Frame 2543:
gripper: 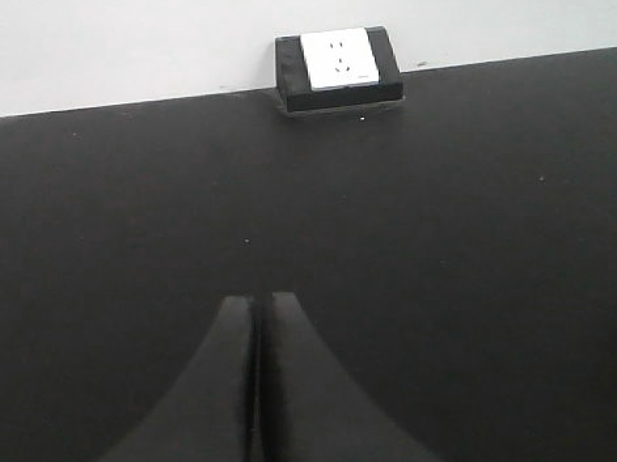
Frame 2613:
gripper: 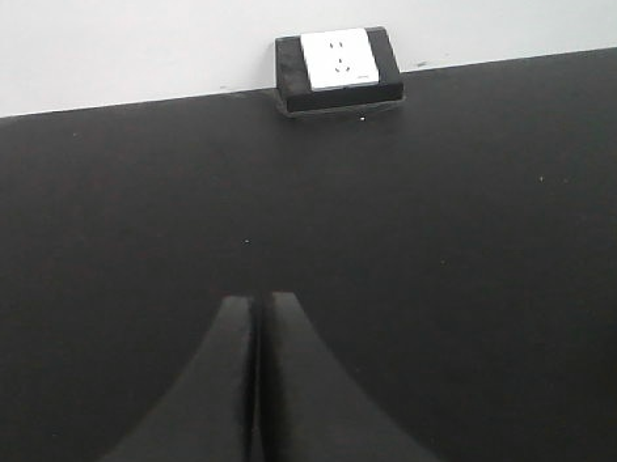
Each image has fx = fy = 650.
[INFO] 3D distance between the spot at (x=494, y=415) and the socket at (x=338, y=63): 502 millimetres
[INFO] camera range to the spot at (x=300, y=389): 85 millimetres
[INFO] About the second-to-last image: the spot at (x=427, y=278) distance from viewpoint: 515 millimetres
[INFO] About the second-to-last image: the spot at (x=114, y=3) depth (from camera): 750 millimetres
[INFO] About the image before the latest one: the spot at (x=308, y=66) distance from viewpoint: 789 millimetres
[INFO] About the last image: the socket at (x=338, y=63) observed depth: 793 millimetres
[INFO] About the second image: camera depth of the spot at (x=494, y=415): 412 millimetres
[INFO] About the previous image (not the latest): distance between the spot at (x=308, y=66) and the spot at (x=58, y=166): 322 millimetres
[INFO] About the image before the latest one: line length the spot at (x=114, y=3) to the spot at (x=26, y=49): 123 millimetres
